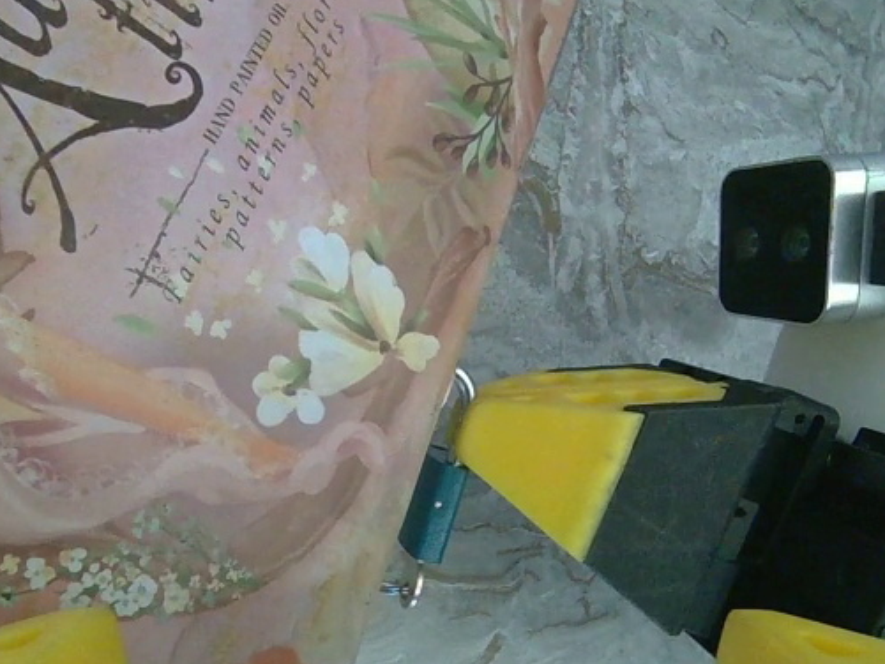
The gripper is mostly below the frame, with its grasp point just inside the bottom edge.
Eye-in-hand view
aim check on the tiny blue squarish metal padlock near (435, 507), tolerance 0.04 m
Yes
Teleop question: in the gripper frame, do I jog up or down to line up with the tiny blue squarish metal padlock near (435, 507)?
down
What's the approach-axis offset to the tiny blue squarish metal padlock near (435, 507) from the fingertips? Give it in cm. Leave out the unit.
7.2
